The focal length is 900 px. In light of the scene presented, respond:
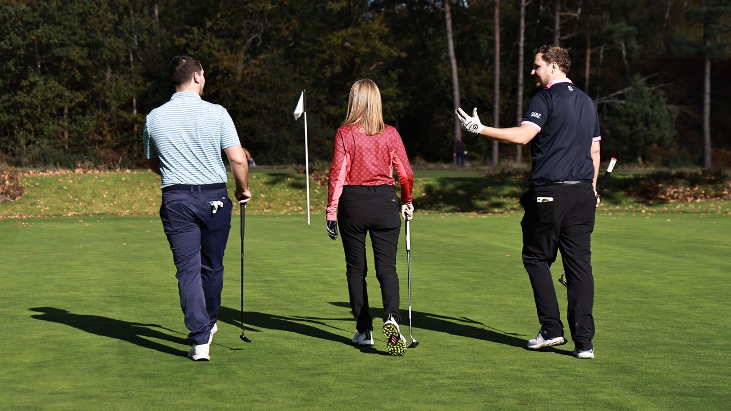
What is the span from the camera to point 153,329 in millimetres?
7676

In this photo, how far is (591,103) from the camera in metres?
6.75

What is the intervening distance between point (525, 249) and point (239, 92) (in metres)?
43.4

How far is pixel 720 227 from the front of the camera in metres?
19.2

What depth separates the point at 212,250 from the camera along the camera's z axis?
661 centimetres

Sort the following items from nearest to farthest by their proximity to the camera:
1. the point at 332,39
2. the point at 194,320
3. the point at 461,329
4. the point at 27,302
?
the point at 194,320 < the point at 461,329 < the point at 27,302 < the point at 332,39

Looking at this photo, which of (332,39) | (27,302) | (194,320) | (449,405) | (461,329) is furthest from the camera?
(332,39)

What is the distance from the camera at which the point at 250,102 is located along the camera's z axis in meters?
48.9

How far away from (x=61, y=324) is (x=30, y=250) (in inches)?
278

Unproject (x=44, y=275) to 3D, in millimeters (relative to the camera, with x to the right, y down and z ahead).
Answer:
(-4037, 886, 11281)

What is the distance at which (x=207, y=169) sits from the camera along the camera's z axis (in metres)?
6.42

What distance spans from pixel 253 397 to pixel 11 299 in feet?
16.2

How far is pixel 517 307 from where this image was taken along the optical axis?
889 cm

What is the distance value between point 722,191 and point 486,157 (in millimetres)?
29430

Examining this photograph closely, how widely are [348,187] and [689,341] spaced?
3.03m

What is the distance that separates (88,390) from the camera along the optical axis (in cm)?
557

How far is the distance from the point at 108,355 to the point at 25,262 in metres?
6.84

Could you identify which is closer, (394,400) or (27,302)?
(394,400)

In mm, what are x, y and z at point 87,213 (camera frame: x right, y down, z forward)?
(-7988, 238, 25812)

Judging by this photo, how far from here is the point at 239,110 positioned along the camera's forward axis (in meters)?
49.6

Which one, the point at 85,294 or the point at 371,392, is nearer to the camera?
the point at 371,392

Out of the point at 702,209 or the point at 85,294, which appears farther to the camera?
the point at 702,209

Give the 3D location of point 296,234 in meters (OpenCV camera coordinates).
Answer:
(-1.35, 0.58, 17.59)
